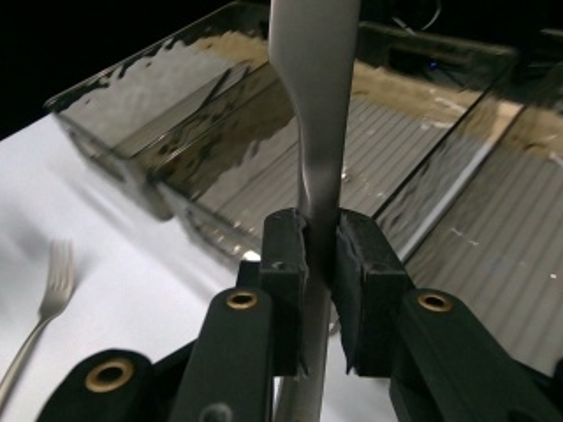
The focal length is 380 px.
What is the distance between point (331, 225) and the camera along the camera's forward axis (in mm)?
92

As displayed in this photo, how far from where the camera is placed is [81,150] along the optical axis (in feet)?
1.233

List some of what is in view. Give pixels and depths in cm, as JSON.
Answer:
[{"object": "knife", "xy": [312, 106], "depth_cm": 8.5}]

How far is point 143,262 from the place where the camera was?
0.316 m

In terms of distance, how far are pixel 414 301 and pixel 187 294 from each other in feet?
0.805

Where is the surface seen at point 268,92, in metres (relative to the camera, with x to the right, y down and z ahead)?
(-0.011, -0.102, 0.328)

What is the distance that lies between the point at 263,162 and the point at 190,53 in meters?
0.198

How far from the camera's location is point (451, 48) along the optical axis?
334 millimetres

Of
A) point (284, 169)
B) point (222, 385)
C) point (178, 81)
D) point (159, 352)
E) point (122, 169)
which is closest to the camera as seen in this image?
point (222, 385)

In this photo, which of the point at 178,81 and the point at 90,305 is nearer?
the point at 90,305

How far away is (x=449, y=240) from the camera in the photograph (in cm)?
27.1

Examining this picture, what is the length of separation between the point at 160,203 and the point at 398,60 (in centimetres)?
26.4

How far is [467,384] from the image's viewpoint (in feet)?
0.157

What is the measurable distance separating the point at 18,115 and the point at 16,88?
0.040 meters

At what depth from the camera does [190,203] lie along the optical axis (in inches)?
9.72

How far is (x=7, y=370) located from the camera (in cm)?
26.8

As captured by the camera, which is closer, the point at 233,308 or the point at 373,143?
the point at 233,308

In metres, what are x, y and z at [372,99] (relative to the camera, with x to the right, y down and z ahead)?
(0.098, -0.121, 0.413)
